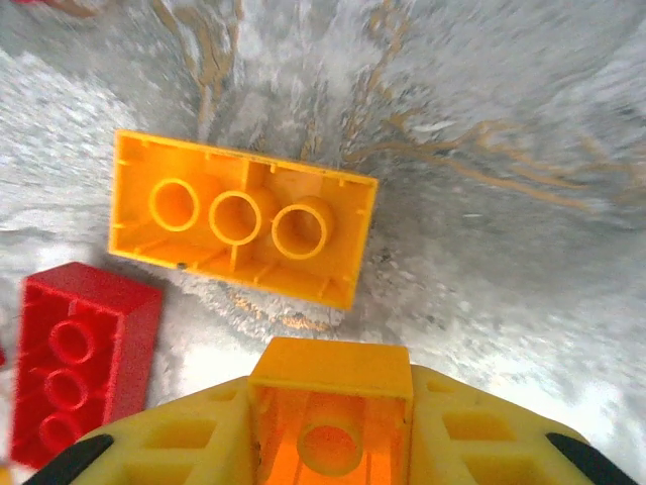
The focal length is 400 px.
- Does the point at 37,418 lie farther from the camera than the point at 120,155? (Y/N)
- Y
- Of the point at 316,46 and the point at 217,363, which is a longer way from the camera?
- The point at 217,363
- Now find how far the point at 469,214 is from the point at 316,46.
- Around 61 millimeters
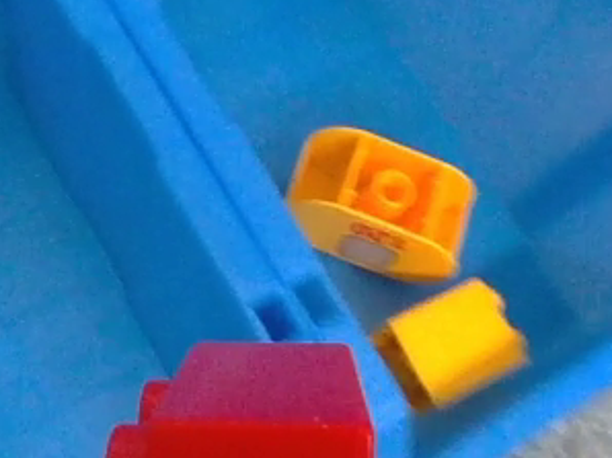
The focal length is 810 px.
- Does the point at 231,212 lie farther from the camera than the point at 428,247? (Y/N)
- N
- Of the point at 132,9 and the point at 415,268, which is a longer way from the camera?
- The point at 415,268
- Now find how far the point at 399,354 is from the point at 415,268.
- Around 34 millimeters
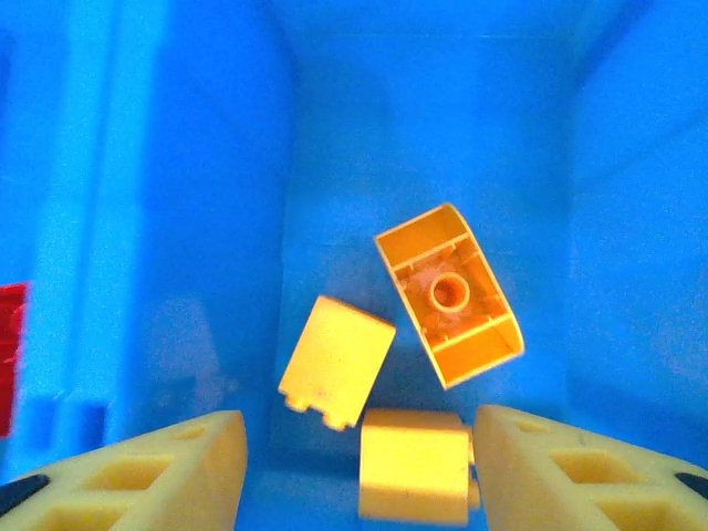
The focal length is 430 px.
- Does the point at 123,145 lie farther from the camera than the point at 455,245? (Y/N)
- N
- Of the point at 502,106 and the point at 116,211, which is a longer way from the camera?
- The point at 502,106
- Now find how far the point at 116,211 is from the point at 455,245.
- Around 107 millimeters
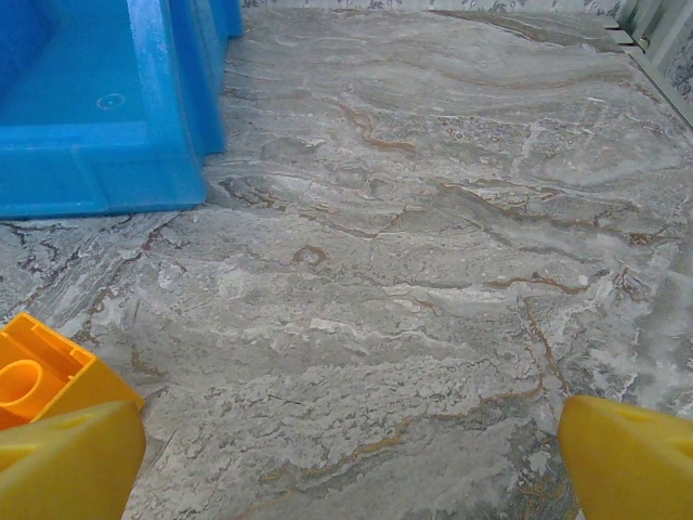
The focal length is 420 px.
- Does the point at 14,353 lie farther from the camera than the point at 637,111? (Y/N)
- N
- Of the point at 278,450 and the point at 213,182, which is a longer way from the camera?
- The point at 213,182
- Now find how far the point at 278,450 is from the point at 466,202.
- Around 147 millimeters
